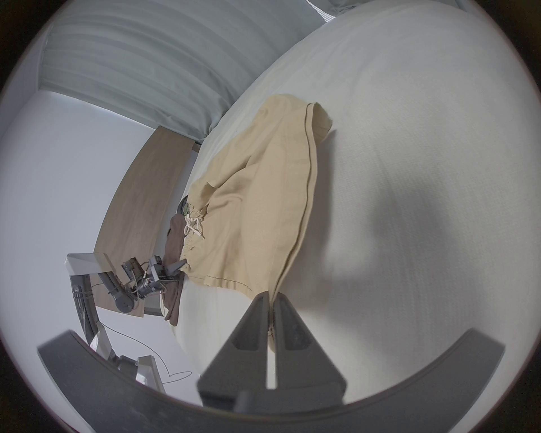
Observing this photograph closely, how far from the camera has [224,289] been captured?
0.753ft

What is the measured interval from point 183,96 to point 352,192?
139.3 centimetres

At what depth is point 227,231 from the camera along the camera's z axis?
26.5 centimetres

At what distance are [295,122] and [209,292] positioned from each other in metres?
0.314

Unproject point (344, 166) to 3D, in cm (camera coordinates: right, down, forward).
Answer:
(7.5, -5.1, 13.4)

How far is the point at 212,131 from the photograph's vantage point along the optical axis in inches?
43.54

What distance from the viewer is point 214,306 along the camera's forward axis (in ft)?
0.778

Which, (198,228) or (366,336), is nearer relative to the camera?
(366,336)

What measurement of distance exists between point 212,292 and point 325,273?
233 mm

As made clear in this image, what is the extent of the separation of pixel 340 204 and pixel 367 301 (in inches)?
3.35

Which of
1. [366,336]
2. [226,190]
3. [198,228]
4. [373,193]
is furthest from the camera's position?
[198,228]

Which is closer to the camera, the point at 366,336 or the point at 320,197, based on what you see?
the point at 366,336

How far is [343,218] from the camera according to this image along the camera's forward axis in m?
0.122

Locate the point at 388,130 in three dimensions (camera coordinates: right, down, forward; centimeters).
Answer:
(11.4, -8.3, 10.3)

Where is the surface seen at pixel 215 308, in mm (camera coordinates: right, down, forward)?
(-101, 168, 233)

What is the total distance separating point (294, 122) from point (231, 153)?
16.1 cm

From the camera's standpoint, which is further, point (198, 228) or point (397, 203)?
point (198, 228)

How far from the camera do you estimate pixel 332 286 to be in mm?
110

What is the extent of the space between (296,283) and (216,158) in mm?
333

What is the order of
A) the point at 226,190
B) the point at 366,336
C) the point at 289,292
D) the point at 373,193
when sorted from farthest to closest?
1. the point at 226,190
2. the point at 289,292
3. the point at 373,193
4. the point at 366,336

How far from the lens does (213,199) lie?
33.0 cm

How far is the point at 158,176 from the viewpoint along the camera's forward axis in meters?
0.929

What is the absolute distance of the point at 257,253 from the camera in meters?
0.125
